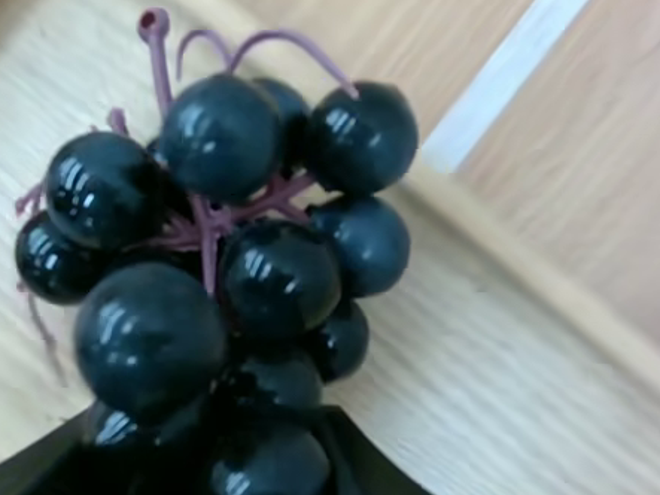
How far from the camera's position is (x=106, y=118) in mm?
176

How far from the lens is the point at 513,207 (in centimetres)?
19.2

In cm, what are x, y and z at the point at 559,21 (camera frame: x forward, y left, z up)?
(19.7, -7.4, 7.3)

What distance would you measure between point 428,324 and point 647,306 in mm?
73

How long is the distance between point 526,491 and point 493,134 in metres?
0.11

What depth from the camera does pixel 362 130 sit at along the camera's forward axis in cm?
11.1

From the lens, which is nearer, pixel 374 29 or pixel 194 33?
pixel 194 33

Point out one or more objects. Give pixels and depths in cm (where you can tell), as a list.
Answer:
- wooden tray (517, 404): 18.0 cm
- grapes (227, 285)

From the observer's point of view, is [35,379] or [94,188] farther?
[35,379]

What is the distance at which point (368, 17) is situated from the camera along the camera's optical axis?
0.19 m

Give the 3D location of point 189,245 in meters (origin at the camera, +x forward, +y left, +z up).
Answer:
(0.109, 0.027, 0.000)

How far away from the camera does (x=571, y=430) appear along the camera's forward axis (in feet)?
0.59

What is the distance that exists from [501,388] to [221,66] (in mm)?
131

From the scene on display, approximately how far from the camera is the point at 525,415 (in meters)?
0.18

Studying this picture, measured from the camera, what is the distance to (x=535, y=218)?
0.19 meters

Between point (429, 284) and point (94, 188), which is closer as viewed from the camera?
point (94, 188)

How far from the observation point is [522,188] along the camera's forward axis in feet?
0.63

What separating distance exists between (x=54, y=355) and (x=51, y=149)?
64 millimetres
